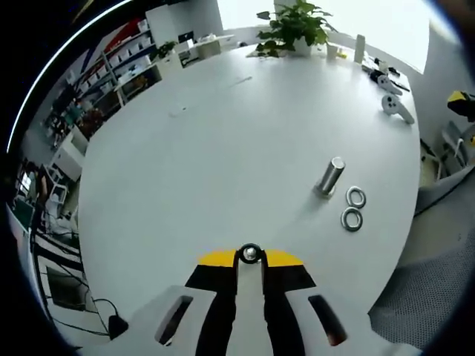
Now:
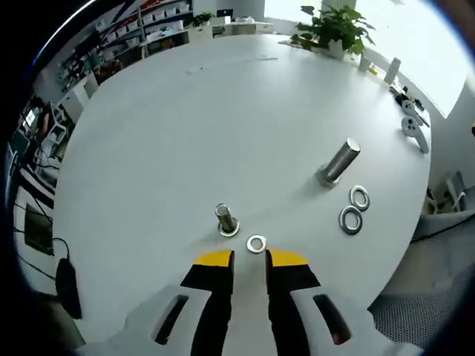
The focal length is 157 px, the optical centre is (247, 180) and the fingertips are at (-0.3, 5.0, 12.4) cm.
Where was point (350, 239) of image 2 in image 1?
[354, 236]
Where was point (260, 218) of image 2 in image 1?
[272, 239]
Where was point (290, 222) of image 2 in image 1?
[300, 237]
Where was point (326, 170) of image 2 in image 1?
[321, 185]
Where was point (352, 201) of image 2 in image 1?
[350, 202]
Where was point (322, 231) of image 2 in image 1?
[327, 236]
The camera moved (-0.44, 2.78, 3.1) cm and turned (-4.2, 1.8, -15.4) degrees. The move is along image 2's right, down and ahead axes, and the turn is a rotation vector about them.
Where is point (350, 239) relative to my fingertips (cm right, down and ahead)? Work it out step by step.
Same point in image 1: (354, 236)
Lens distortion: large, but it has little effect on this depth
With the camera's turn undone = (354, 236) rotated by (4.2, -1.8, 15.4) degrees = (328, 247)
Shift in x = 328 - 350 = -22 px
Pixels from centre = 328 - 247 = 81 px
Depth = (focal length * move right - pixels from centre * move ahead) / shift = (157 * (-0.44) - 81 * 3.1) / (-22) = (-69.08 - 251.1) / (-22) = -320.18 / (-22) = 14.6 cm
Right of the camera ~ 12.1 cm
Down from the camera ~ 6.9 cm
Offset = (right, down, depth) - fingertips = (12.1, 6.9, 14.6) - (-0.3, 5.0, 12.4) = (12.4, 1.9, 2.2) cm
Between the fingers? no
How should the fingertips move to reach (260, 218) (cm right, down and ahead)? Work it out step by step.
Same point in image 1: (272, 239)
Lens distortion: too large to triangulate
Estimated depth ~ 15.7 cm
Right of the camera = (x - centre x) * depth / focal length = (260 - 247) * 15.7 / 157 = 1.3 cm
Down from the camera = (y - centre y) * depth / focal length = (218 - 180) * 15.7 / 157 = 3.8 cm
Offset = (right, down, depth) - fingertips = (1.3, 3.8, 15.7) - (-0.3, 5.0, 12.4) = (1.6, -1.2, 3.3) cm
Between the fingers? no
